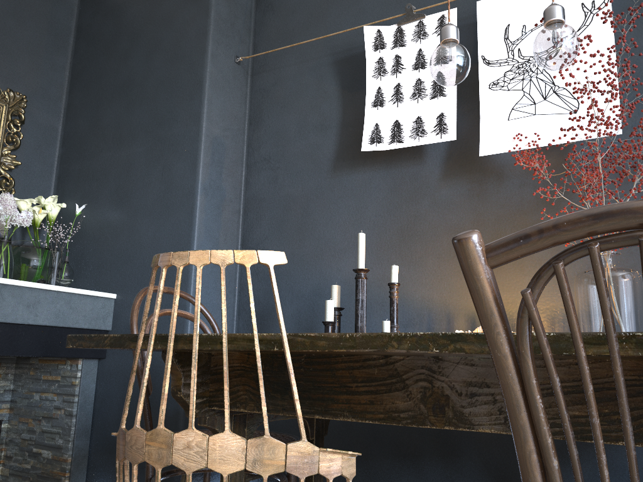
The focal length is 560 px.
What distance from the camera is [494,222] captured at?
2059 mm

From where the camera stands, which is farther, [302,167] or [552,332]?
[302,167]

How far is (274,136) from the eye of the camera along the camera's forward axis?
270cm

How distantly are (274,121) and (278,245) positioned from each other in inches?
24.8

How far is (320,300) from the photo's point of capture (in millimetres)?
2392

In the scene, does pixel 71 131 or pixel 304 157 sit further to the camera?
pixel 71 131

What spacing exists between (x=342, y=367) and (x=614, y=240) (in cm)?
75

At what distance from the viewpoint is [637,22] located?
6.32ft

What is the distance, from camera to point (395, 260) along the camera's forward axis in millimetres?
2242

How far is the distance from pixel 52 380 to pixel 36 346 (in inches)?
14.0

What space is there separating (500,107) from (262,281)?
4.16ft

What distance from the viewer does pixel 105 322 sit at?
8.50 feet

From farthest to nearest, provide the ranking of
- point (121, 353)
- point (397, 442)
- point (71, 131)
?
point (71, 131) → point (121, 353) → point (397, 442)

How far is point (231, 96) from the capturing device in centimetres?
273

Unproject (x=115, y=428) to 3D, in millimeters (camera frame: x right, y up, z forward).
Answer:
(-918, -797, 2478)

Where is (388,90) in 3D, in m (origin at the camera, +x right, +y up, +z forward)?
(0.28, 0.66, 2.29)

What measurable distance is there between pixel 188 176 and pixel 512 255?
2.18 metres

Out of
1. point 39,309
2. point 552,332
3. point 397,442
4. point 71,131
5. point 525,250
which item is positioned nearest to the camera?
point 525,250

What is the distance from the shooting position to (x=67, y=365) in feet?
8.40

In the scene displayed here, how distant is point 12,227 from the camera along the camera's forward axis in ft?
9.39

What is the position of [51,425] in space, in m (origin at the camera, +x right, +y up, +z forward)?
(-1.23, -0.80, 2.54)

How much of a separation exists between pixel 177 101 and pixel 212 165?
15.1 inches
